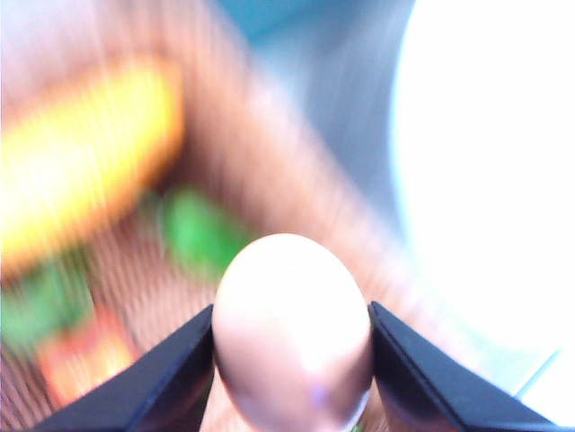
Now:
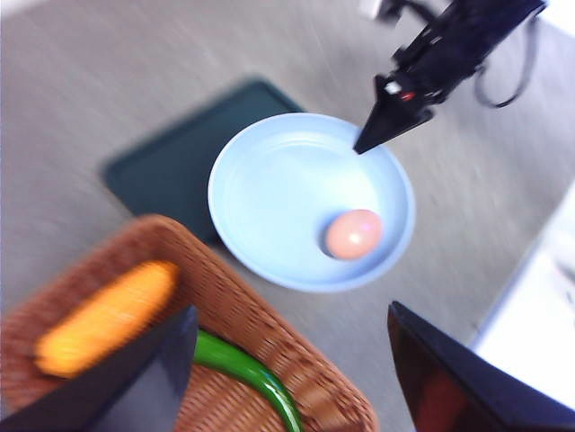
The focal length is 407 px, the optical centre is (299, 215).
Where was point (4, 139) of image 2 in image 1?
out of view
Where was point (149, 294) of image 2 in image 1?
[135, 151]
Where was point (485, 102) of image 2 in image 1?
out of view
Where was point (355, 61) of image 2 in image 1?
out of view
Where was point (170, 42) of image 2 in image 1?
out of view
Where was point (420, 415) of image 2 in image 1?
on the gripper
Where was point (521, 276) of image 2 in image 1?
out of view
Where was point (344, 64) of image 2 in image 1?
out of view
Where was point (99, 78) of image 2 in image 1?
out of view
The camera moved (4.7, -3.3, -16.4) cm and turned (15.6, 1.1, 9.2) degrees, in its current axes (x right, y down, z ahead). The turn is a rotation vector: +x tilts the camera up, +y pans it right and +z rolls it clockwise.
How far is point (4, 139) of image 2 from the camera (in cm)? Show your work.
Same point in image 1: out of view, so can't triangulate
Depth by eye ≈ 51.8 cm
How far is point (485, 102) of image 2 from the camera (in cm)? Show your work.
Same point in image 1: out of view, so can't triangulate
Depth by eye ≈ 65.3 cm
